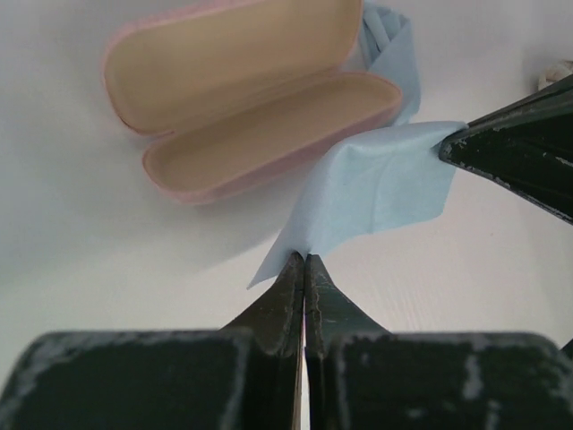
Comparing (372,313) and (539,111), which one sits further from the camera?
(372,313)

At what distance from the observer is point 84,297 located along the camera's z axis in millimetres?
207

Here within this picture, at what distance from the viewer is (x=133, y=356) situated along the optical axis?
33 mm

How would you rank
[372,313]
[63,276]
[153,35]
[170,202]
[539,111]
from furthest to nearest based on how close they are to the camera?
[372,313] > [170,202] > [63,276] > [153,35] > [539,111]

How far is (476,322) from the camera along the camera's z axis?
0.314 meters

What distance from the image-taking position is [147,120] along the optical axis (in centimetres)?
21.2

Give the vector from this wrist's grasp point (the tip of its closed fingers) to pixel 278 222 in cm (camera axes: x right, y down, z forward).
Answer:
(-1.2, -1.4, 10.2)

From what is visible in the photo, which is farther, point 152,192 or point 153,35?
point 152,192

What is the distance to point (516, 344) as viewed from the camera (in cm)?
3.2

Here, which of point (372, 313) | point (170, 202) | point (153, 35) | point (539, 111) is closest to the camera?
point (539, 111)

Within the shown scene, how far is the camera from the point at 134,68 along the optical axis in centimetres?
18.8

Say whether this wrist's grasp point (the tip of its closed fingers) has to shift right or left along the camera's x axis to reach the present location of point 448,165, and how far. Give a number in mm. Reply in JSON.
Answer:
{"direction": "right", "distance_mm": 80}

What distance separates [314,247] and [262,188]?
0.351 ft

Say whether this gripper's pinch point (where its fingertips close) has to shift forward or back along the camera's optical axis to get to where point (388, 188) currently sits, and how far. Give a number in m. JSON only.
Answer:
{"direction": "forward", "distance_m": 0.043}

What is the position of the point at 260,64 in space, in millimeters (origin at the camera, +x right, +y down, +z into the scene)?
(-15, -91, 235)

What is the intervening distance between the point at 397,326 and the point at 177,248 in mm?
168

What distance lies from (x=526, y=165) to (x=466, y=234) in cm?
15.4

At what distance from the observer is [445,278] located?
0.304 meters

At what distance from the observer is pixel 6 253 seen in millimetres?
195

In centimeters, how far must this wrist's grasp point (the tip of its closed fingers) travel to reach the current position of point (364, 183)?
5.4

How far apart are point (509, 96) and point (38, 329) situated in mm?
401

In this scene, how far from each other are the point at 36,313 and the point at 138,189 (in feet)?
0.259

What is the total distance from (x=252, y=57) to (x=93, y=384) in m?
0.223

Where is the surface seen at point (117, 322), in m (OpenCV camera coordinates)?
(-0.090, 0.057, 0.212)

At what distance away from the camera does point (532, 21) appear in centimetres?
36.8

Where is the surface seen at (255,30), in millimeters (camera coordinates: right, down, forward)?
(-17, -101, 214)
